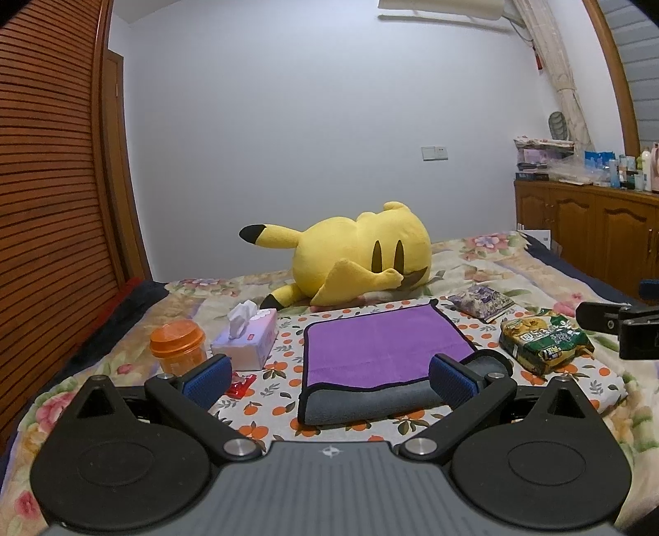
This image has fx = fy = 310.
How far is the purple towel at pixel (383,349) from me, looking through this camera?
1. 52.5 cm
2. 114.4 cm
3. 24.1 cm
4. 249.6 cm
1. 52.5 cm
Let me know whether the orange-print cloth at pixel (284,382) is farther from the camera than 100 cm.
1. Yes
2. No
2. No
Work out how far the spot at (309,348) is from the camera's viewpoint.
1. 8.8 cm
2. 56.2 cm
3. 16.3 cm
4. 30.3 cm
2. 56.2 cm
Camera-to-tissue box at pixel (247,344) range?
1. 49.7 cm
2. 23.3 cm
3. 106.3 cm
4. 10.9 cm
1. 49.7 cm
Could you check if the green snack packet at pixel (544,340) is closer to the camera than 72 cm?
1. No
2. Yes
2. Yes
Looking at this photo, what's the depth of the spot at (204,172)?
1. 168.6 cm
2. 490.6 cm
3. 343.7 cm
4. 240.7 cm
1. 168.6 cm
